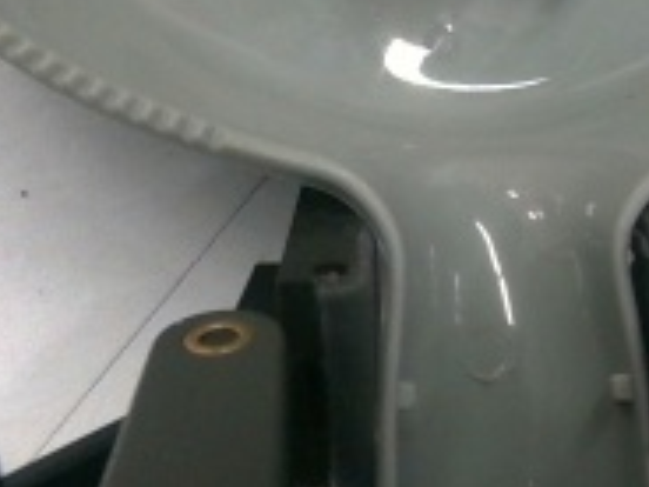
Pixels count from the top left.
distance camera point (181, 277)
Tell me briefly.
4.6 inches, roughly.
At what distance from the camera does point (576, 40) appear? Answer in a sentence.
The camera is 4.4 inches from point (576, 40).
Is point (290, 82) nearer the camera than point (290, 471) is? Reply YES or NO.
NO
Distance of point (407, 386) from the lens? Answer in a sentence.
The camera is 3.2 inches from point (407, 386).
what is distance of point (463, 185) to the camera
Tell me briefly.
3.7 inches.
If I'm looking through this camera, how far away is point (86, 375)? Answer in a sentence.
Point (86, 375) sits about 4.4 inches away.
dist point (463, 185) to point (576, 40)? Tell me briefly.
About 1.4 inches.
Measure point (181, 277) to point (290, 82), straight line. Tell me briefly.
Roughly 1.3 inches in a straight line.
